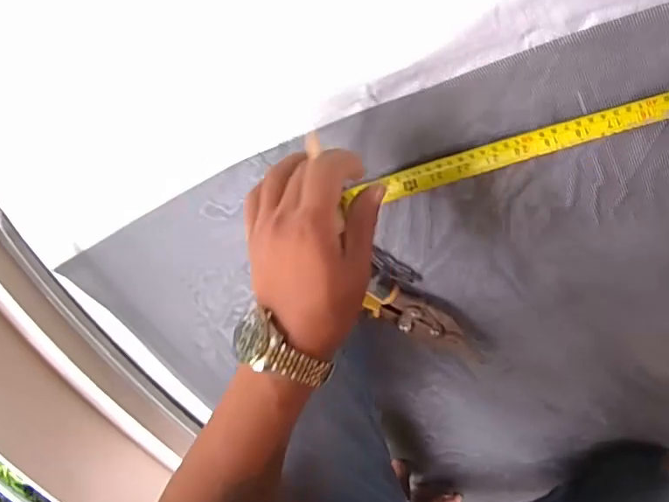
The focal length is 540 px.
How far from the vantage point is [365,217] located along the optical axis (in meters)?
0.38

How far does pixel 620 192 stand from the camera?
1.266ft

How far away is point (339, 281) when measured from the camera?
0.36 meters

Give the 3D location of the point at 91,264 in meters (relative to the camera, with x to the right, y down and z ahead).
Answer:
(-0.377, 0.023, 0.760)

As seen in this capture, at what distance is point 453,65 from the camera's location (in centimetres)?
37.2

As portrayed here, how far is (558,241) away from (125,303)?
0.66 meters

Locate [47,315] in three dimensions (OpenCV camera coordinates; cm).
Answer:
(-53.0, 11.8, 86.7)

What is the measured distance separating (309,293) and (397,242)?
7.18 inches

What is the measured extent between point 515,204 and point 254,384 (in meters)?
0.26

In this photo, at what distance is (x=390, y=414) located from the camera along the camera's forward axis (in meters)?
0.68

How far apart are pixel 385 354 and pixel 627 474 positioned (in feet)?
1.18

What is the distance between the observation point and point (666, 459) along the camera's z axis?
565 millimetres

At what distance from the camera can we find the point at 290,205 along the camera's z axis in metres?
0.36

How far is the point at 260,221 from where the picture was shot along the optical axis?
0.38 m

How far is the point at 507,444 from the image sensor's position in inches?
29.57

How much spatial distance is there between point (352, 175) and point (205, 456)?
221 millimetres

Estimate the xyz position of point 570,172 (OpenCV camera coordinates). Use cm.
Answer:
(18.6, -6.2, 39.3)
